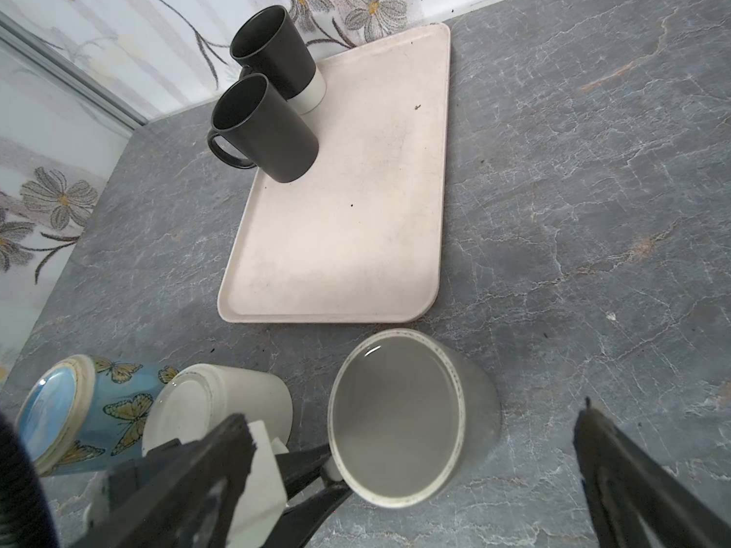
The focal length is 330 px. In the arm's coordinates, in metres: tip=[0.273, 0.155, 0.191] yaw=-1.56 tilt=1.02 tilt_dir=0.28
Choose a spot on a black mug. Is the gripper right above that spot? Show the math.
Black mug: pixel (254, 118)
Spot straight below the gripper: (467, 433)
Error right in the image ≈ -0.210 m
Error up in the image ≈ 0.283 m
Image right, in the arm's axes = (cos(yaw), sin(yaw)) = (cos(-1.56), sin(-1.56)) = (0.011, -1.000)
Image up, in the arm's axes = (-sin(yaw), cos(yaw)) = (1.000, 0.011)
Move = error right × image right + error up × image up = -0.210 × (0.011, -1.000) + 0.283 × (1.000, 0.011) = (0.281, 0.213) m
Goal = tip + move = (0.273, 0.155) + (0.281, 0.213) = (0.554, 0.368) m
Length of the move = √(0.281² + 0.213²) = 0.353 m
Lined up (within 0.02 m)? 0.353 ≥ 0.02, so no
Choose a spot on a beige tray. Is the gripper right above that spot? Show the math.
Beige tray: pixel (335, 257)
Spot straight below the gripper: (467, 433)
Error right in the image ≈ -0.156 m
Error up in the image ≈ 0.160 m
Image right, in the arm's axes = (cos(yaw), sin(yaw)) = (cos(-1.56), sin(-1.56)) = (0.011, -1.000)
Image up, in the arm's axes = (-sin(yaw), cos(yaw)) = (1.000, 0.011)
Move = error right × image right + error up × image up = -0.156 × (0.011, -1.000) + 0.160 × (1.000, 0.011) = (0.158, 0.158) m
Goal = tip + move = (0.273, 0.155) + (0.158, 0.158) = (0.431, 0.313) m
Length of the move = √(0.158² + 0.158²) = 0.223 m
Lined up (within 0.02 m)? 0.223 ≥ 0.02, so no
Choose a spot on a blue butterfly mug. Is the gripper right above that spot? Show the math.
Blue butterfly mug: pixel (88, 400)
Spot straight below the gripper: (467, 433)
Error right in the image ≈ -0.297 m
Error up in the image ≈ 0.024 m
Image right, in the arm's axes = (cos(yaw), sin(yaw)) = (cos(-1.56), sin(-1.56)) = (0.011, -1.000)
Image up, in the arm's axes = (-sin(yaw), cos(yaw)) = (1.000, 0.011)
Move = error right × image right + error up × image up = -0.297 × (0.011, -1.000) + 0.024 × (1.000, 0.011) = (0.021, 0.297) m
Goal = tip + move = (0.273, 0.155) + (0.021, 0.297) = (0.294, 0.452) m
Length of the move = √(0.021² + 0.297²) = 0.298 m
Lined up (within 0.02 m)? 0.298 ≥ 0.02, so no
